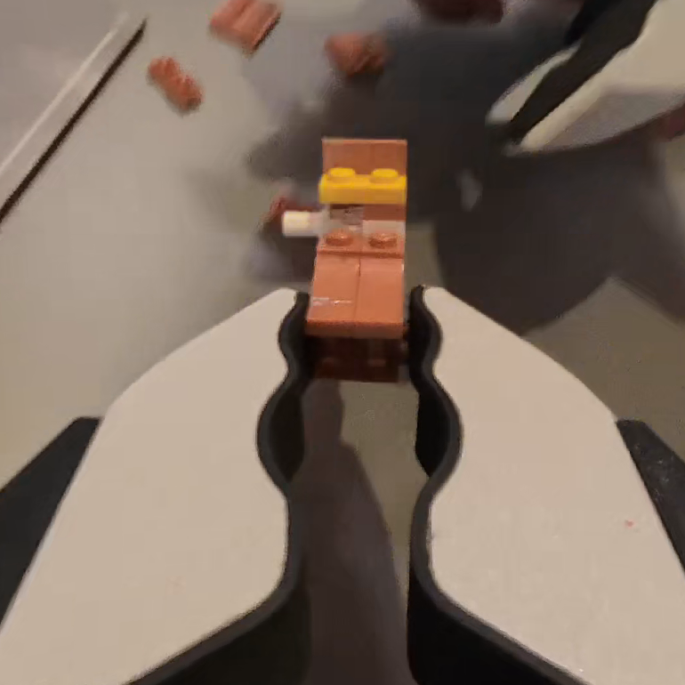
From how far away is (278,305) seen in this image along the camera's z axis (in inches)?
4.68

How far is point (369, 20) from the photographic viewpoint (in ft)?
0.889

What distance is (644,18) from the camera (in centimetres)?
15.0

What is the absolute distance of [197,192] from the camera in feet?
0.671

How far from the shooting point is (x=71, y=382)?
16.5cm

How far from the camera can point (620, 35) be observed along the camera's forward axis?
0.151 meters

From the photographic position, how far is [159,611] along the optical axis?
0.069m

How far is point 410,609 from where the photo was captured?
77 mm

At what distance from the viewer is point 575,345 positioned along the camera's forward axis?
0.740ft
